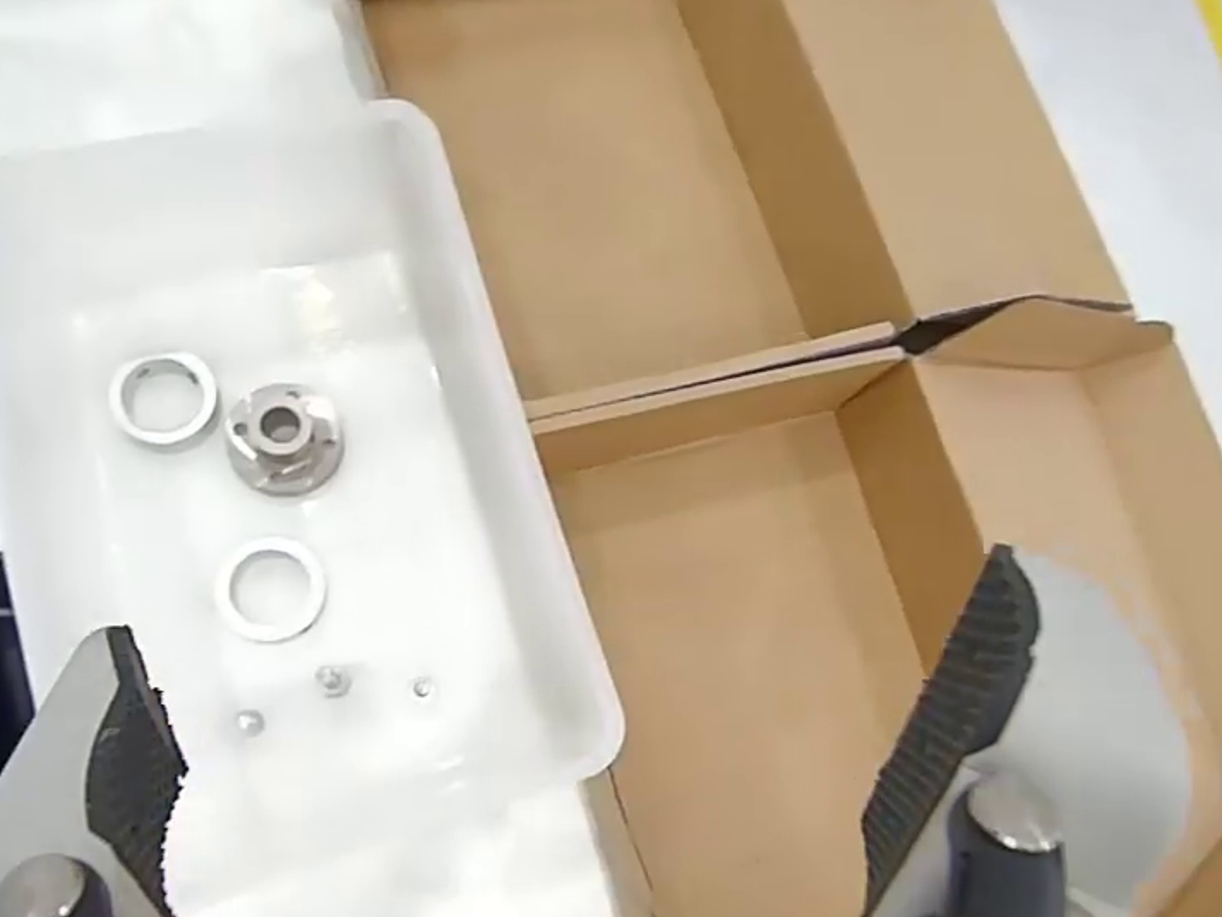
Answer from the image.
approx. length of the translucent white tray at [312, 252]	31.8 centimeters.
depth at the translucent white tray at [312, 252]	43.3 centimeters.
the translucent white tray at [312, 252] width, estimated	19.6 centimeters.
